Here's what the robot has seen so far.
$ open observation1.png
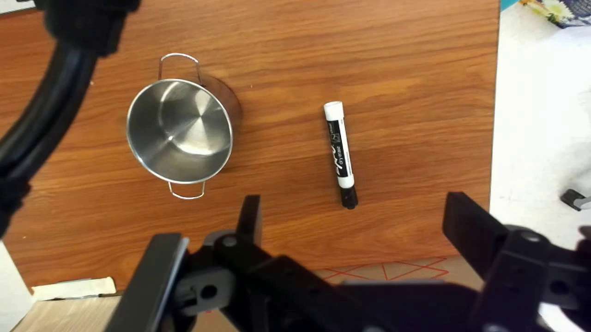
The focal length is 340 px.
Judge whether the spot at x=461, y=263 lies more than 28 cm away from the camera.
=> yes
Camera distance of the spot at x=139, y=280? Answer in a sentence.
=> Relative to the camera, the spot at x=139, y=280 sits at a depth of 9 cm.
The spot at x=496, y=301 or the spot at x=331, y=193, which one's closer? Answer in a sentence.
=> Depth-wise, of the spot at x=331, y=193 and the spot at x=496, y=301, the nearer is the spot at x=496, y=301.
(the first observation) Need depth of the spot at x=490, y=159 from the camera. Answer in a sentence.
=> From where the picture was taken, the spot at x=490, y=159 is about 36 cm away.
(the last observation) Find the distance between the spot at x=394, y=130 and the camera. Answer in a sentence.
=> The camera sees the spot at x=394, y=130 at a depth of 36 cm.
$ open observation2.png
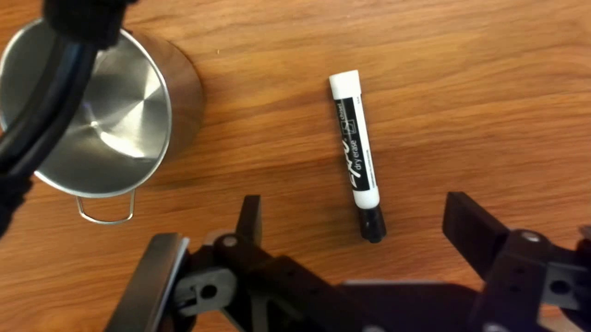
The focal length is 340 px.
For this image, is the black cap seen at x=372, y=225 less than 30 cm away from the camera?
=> yes
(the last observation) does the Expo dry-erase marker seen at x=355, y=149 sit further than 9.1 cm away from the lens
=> yes
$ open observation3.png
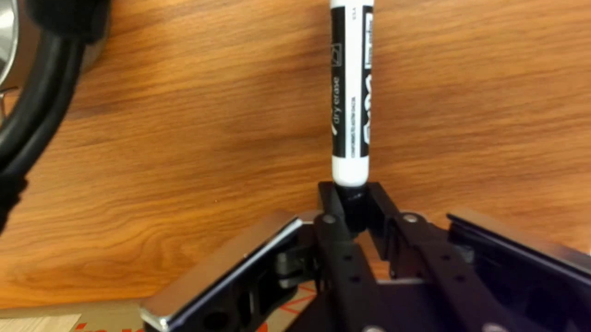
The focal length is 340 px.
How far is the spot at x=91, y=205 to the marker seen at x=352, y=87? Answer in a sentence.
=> Measured point to point, the spot at x=91, y=205 and the marker seen at x=352, y=87 are 20 cm apart.
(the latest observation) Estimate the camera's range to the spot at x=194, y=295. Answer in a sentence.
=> The camera is separated from the spot at x=194, y=295 by 9 cm.
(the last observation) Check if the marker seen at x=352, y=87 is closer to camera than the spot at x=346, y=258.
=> no
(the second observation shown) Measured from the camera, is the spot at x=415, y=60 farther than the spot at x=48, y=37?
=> yes
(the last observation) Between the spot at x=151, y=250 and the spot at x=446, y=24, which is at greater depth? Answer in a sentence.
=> Of the spot at x=151, y=250 and the spot at x=446, y=24, the one sitting further away is the spot at x=151, y=250.
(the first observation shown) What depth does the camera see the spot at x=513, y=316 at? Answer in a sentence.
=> The camera sees the spot at x=513, y=316 at a depth of 7 cm.
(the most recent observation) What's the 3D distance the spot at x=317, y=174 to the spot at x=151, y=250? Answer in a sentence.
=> The straight-line distance between the spot at x=317, y=174 and the spot at x=151, y=250 is 14 cm.
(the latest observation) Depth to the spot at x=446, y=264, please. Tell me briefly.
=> The depth of the spot at x=446, y=264 is 9 cm.
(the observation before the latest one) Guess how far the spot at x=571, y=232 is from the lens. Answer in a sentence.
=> The z-distance from the camera to the spot at x=571, y=232 is 24 cm.
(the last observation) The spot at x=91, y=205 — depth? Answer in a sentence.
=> The z-distance from the camera to the spot at x=91, y=205 is 24 cm.
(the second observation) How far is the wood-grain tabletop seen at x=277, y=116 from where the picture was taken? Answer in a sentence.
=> The wood-grain tabletop seen at x=277, y=116 has a depth from the camera of 24 cm.
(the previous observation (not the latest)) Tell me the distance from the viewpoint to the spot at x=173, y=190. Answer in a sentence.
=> The spot at x=173, y=190 lies at roughly 26 cm from the camera.
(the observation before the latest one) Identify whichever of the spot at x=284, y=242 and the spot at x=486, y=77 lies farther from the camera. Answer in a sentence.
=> Checking the spot at x=284, y=242 against the spot at x=486, y=77, the farther from the camera turns out to be the spot at x=284, y=242.
